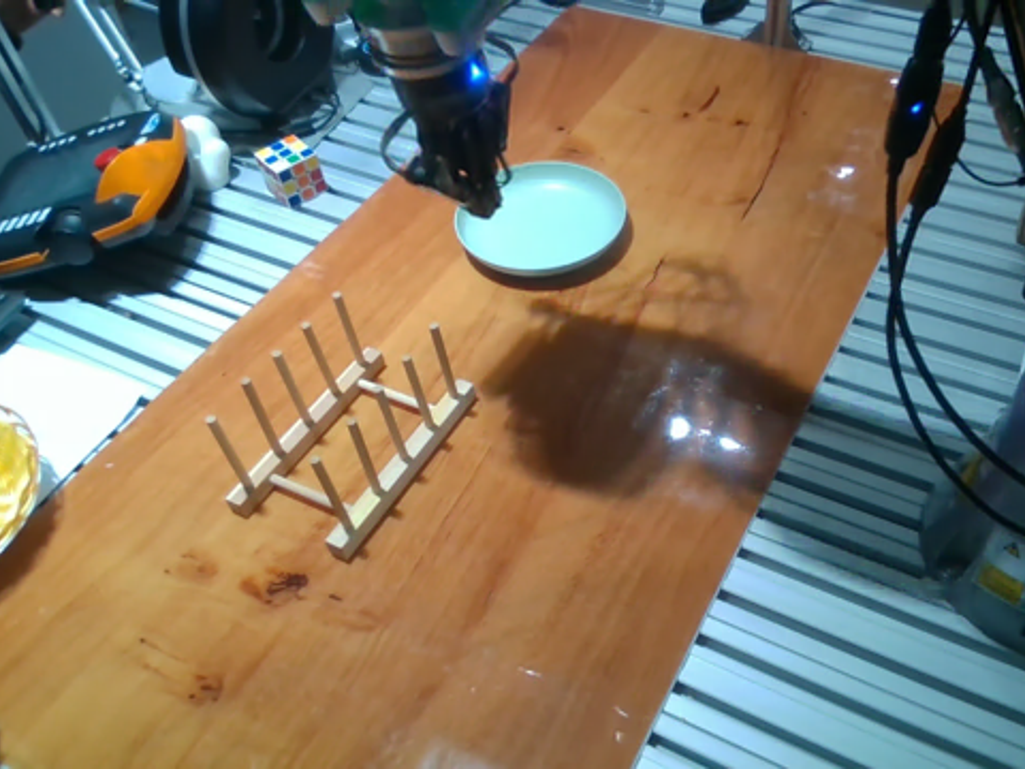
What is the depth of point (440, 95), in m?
0.739
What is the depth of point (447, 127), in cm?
77.8
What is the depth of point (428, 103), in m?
0.745
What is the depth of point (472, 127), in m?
0.807
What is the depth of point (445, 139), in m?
0.781
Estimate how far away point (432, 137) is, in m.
0.771
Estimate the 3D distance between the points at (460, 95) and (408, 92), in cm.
3.9
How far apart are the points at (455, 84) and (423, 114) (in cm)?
3.8
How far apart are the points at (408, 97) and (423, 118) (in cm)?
2.0
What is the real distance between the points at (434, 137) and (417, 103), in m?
0.032
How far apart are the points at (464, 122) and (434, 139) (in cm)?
3.6
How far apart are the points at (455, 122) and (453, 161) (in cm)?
3.4
